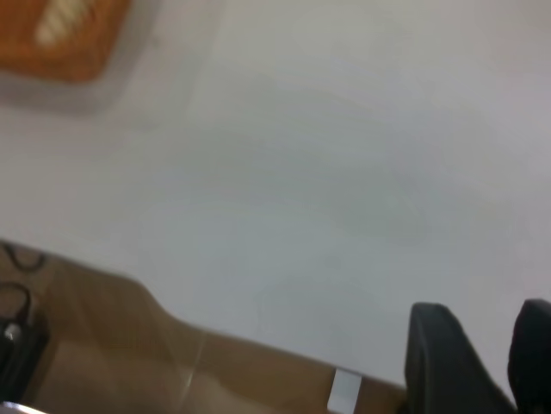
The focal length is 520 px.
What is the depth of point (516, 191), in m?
0.50
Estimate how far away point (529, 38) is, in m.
0.57
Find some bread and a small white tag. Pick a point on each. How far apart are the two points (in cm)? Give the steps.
Bread: at (70, 21), depth ≈ 49.2 cm
Small white tag: at (346, 391), depth ≈ 42.3 cm
Difference in the image plane ≈ 40.6 cm
Depth difference = 49.2 - 42.3 = 6.9 cm
Distance = sqrt(difference in the image plane^2 + depth difference^2) = sqrt(40.6^2 + 6.9^2) = 41.2 cm
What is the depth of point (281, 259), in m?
0.46
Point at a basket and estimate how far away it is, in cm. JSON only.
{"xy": [52, 60], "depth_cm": 44.2}
